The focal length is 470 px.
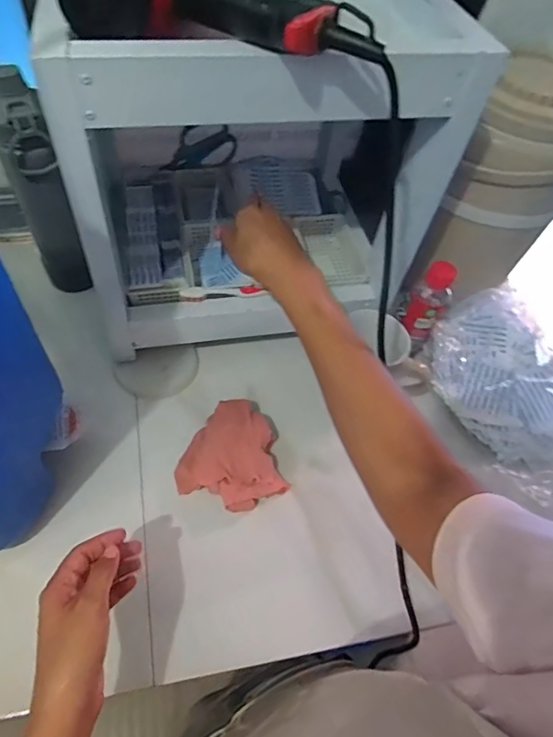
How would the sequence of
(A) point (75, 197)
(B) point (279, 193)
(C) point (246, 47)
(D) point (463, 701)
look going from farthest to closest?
(B) point (279, 193)
(A) point (75, 197)
(C) point (246, 47)
(D) point (463, 701)

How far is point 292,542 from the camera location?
513 millimetres

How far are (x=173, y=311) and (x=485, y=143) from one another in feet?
1.312

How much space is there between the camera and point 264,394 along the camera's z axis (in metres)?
0.593

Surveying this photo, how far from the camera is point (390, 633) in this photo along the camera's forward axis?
48.0 cm

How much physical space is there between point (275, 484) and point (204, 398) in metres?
0.145

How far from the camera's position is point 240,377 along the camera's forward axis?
60.3cm

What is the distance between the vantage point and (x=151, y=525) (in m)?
0.499

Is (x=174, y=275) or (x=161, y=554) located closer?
(x=161, y=554)

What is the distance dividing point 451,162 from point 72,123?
33.1 centimetres

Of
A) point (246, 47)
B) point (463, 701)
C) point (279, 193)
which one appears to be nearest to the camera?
point (463, 701)

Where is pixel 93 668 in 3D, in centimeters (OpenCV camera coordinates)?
(-12.6, 20.4, 31.8)

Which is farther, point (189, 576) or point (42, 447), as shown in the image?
point (189, 576)

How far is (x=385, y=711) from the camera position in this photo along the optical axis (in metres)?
0.283

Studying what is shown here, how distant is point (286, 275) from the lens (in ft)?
1.336

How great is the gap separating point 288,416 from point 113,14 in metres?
0.428

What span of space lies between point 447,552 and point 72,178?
0.392m

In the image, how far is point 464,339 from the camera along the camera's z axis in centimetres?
63.9

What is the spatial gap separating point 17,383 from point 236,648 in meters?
0.328

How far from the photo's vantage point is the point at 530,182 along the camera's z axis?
570 mm

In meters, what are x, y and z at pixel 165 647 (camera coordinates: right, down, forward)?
(-0.107, 0.265, 0.448)

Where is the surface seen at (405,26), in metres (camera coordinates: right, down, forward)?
(0.117, -0.316, 0.435)

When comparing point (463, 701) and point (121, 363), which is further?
point (121, 363)
